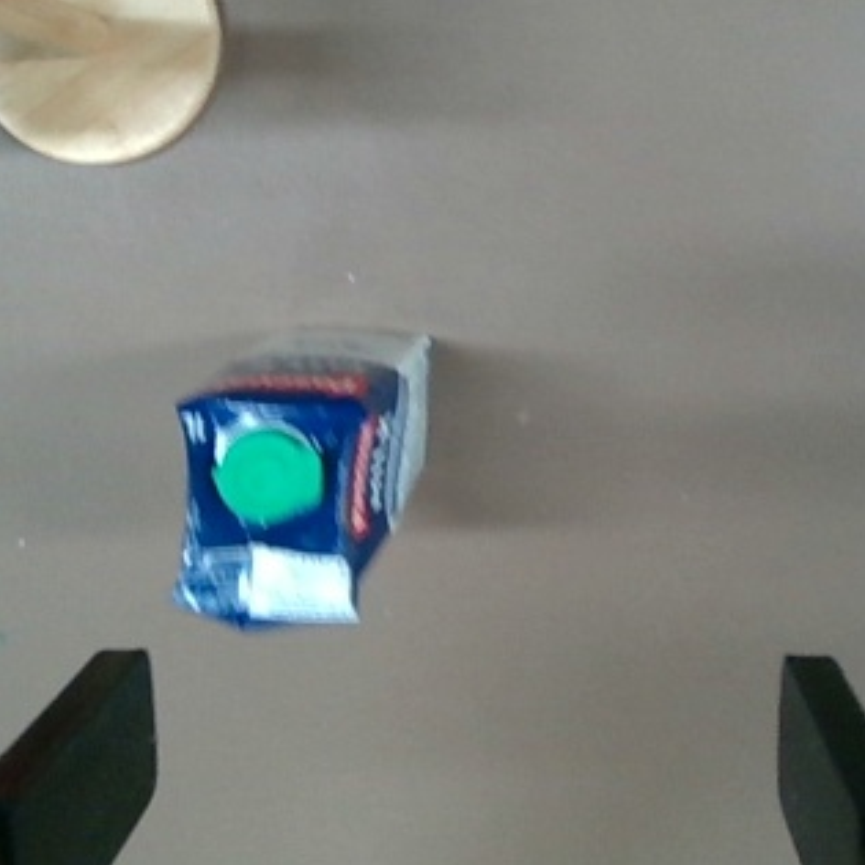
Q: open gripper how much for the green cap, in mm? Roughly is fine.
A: Roughly 36 millimetres.
